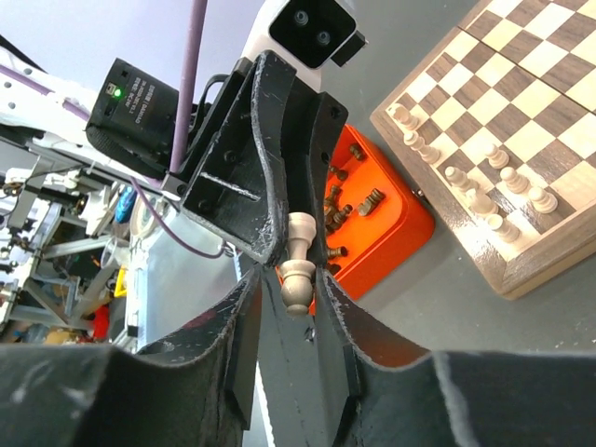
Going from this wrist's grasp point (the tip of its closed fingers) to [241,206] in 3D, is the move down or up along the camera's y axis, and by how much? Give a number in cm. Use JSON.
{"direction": "up", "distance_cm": 3.0}

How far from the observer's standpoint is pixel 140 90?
24.5cm

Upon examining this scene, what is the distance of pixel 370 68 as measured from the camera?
558 mm

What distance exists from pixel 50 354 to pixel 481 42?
1.540 feet

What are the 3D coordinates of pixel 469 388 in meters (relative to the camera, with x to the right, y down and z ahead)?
(0.015, 0.015, 0.033)

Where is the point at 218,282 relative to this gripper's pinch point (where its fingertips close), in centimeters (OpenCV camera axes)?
(-14.4, 8.4, 52.9)

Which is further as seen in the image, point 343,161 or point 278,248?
point 343,161

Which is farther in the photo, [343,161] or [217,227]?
[343,161]

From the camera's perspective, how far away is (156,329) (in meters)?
0.814

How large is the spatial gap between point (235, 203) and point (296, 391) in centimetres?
34.7

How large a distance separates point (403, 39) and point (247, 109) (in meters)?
0.427

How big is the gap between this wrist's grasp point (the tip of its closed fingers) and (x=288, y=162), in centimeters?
7.5

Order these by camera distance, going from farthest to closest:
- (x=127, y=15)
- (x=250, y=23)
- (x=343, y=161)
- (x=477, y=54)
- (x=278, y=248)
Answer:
(x=250, y=23) → (x=127, y=15) → (x=343, y=161) → (x=477, y=54) → (x=278, y=248)

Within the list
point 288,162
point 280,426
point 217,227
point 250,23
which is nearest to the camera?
point 217,227

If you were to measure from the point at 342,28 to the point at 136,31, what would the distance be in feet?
2.019

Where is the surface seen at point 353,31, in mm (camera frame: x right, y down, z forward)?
(33, -117, 217)

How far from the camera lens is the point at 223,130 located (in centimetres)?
19.2

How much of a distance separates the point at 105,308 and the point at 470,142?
3759 mm

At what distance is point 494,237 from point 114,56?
2.382 ft

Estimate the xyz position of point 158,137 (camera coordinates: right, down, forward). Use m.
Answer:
(-0.096, -0.061, 0.250)

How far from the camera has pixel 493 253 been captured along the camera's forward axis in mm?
311

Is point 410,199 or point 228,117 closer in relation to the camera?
point 228,117

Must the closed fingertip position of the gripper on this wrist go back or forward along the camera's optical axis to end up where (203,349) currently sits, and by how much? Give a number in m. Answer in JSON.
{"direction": "back", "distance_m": 0.077}

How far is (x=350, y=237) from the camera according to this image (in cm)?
47.1

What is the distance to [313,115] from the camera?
0.207 metres

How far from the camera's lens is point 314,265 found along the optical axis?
0.465 ft

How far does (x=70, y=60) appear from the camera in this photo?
0.673 m
